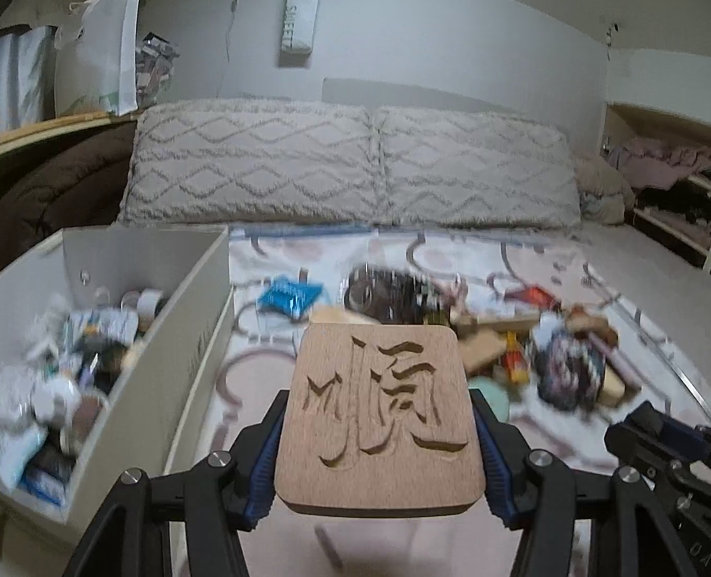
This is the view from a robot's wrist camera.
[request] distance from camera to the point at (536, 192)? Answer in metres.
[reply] approx. 0.808 metres
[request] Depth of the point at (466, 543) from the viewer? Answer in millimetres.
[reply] approx. 150 millimetres
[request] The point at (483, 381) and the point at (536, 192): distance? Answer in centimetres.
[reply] approx. 77.7 centimetres
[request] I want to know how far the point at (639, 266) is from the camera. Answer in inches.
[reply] approx. 25.9 inches
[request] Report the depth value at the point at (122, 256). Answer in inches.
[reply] approx. 12.4 inches
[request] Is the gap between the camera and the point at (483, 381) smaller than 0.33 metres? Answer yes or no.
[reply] yes
